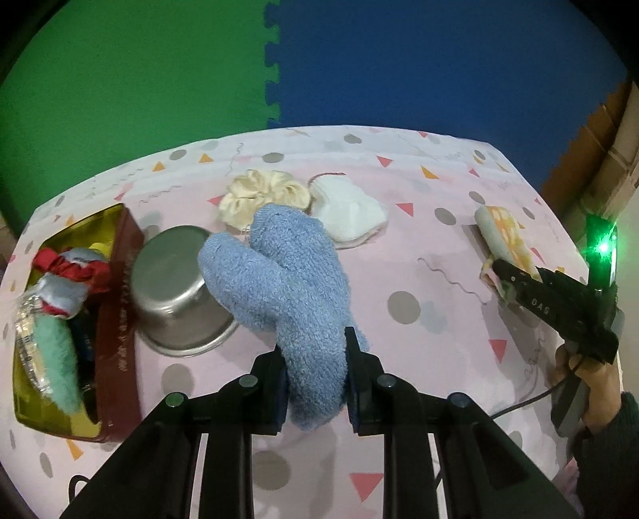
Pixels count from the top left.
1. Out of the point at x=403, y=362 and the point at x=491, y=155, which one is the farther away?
the point at x=491, y=155
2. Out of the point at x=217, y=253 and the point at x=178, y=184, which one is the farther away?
the point at x=178, y=184
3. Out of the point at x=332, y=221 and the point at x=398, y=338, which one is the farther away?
the point at x=332, y=221
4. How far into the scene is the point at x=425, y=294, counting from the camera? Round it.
22 cm
